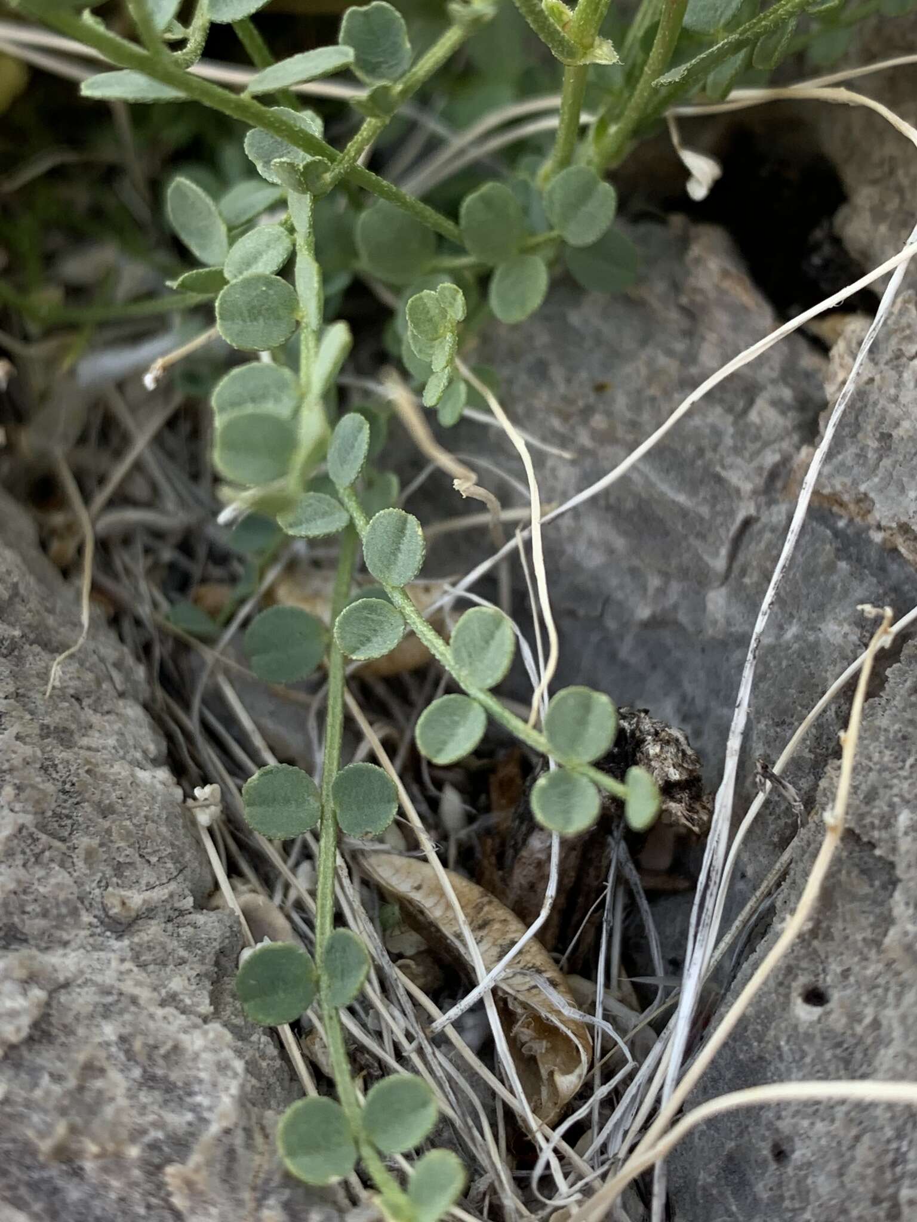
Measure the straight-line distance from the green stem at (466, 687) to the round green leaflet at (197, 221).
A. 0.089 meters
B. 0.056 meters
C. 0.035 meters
B.
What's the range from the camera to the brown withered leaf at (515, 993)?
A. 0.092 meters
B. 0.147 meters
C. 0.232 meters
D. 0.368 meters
B.
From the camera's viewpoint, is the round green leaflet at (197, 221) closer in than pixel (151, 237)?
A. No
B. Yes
B.
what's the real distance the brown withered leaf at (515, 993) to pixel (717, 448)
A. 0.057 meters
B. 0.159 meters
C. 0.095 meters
A.
